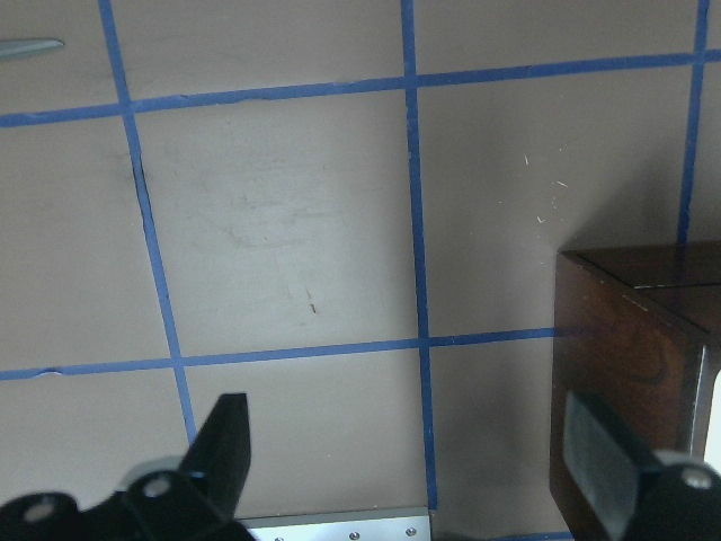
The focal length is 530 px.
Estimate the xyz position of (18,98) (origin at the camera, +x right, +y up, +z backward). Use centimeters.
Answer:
(-29.3, 14.2, -43.7)

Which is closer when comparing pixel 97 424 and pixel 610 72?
pixel 610 72

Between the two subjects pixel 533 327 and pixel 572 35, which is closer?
pixel 572 35

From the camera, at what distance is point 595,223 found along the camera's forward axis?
0.475m

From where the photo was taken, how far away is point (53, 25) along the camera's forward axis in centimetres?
42.2

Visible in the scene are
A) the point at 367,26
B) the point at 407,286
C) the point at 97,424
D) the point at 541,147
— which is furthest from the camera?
the point at 97,424

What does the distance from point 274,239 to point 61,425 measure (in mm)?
293

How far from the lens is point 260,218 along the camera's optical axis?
18.44 inches

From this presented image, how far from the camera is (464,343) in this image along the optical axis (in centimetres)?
50.7

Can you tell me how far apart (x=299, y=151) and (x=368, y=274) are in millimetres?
126

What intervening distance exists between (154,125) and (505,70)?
0.297 metres

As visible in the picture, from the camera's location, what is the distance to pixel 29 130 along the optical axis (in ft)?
1.459

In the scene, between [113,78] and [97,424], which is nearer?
[113,78]

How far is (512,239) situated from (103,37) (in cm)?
38.4

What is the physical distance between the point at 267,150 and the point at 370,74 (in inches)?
4.21

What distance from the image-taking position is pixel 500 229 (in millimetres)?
475

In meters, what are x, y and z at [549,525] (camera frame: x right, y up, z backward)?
(0.195, -0.279, -0.570)

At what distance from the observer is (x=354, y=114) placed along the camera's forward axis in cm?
44.4

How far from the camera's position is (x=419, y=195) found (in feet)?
1.525

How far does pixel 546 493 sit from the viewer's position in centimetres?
55.7

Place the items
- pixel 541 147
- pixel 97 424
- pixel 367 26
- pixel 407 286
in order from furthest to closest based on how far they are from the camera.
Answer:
pixel 97 424 > pixel 407 286 > pixel 541 147 > pixel 367 26

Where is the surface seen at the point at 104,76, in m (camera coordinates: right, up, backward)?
(-0.219, 0.159, -0.433)

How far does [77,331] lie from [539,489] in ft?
1.613
